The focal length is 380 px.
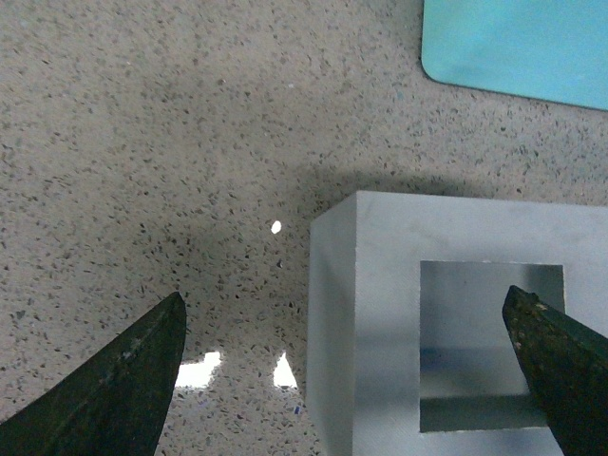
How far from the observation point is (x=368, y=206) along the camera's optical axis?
0.358 ft

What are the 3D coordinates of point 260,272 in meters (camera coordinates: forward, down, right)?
(0.181, 0.018, -0.020)

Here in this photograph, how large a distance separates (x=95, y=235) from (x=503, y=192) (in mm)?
208

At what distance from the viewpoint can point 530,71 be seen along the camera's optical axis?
18.0 cm

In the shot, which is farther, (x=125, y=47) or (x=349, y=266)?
(x=125, y=47)

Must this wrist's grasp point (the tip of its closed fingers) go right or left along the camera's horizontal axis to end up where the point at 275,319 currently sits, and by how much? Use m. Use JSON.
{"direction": "left", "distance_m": 0.024}

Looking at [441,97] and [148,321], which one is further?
[441,97]

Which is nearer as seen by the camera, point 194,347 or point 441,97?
point 194,347

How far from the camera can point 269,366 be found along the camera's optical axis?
0.18 meters

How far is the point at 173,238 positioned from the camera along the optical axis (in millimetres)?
175

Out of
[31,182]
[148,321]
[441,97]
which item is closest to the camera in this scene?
[148,321]

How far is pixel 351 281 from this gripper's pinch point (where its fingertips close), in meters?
0.01

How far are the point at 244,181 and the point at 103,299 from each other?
83mm

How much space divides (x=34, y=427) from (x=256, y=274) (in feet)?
0.41

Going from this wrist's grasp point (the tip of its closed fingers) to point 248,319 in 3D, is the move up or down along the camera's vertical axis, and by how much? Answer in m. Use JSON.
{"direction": "down", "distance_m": 0.022}

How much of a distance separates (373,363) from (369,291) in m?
0.02

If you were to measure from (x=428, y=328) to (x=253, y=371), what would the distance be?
90 mm

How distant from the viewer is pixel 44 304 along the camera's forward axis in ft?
0.54

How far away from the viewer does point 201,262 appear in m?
0.18

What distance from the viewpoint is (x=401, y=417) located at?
4.12 inches

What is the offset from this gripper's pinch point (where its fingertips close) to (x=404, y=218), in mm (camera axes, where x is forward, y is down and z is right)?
(9, -23, 19)

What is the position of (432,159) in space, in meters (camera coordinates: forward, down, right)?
(0.201, -0.040, 0.068)

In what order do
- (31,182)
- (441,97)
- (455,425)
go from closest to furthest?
1. (455,425)
2. (31,182)
3. (441,97)

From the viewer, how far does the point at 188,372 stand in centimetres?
17.2

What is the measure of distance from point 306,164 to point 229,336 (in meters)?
0.09

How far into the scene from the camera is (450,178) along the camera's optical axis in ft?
0.66

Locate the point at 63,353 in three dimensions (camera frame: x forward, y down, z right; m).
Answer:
(0.164, 0.052, -0.105)
